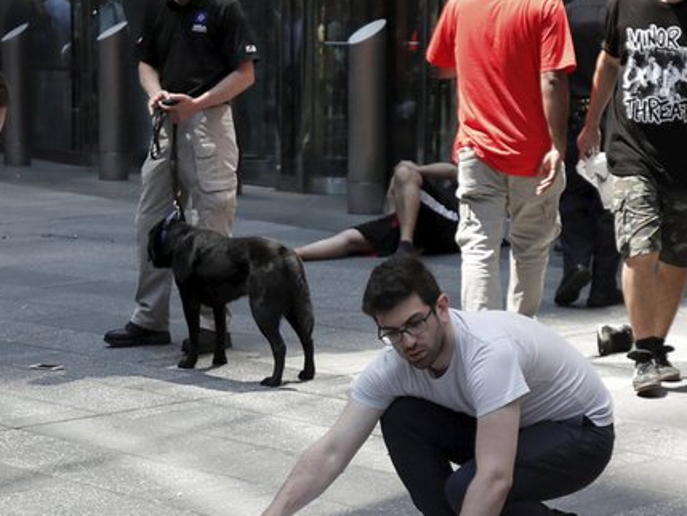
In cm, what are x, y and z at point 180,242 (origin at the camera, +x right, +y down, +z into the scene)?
(-68, -6, 857)

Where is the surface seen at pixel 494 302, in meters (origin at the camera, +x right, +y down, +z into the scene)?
(0.60, 0.17, 8.06)

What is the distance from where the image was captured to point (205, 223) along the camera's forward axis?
910 cm

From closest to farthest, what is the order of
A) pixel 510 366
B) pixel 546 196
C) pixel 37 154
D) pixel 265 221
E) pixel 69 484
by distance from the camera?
pixel 510 366
pixel 69 484
pixel 546 196
pixel 265 221
pixel 37 154

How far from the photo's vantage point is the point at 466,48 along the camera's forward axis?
8.02 meters

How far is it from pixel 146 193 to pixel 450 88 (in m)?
5.58

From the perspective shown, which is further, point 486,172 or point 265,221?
point 265,221

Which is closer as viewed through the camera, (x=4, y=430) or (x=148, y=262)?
(x=4, y=430)

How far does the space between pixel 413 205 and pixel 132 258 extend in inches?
81.1

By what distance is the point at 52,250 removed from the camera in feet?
44.0

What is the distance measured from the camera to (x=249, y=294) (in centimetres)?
842

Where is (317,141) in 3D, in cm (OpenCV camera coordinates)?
(-20, -93, 1642)

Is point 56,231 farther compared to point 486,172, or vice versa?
point 56,231

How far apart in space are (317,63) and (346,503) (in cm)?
1017

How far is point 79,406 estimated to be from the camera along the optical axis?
314 inches

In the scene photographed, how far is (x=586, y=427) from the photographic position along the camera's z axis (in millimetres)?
5278

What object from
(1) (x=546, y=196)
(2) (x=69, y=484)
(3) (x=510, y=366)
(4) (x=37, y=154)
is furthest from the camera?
(4) (x=37, y=154)

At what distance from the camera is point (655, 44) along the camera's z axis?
8.03m

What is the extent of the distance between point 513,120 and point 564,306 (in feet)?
8.44

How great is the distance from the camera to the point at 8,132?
68.5 ft

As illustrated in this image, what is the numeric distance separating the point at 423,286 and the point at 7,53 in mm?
16485

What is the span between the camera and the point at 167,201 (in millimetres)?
9235

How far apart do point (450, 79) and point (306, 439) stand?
7315 mm
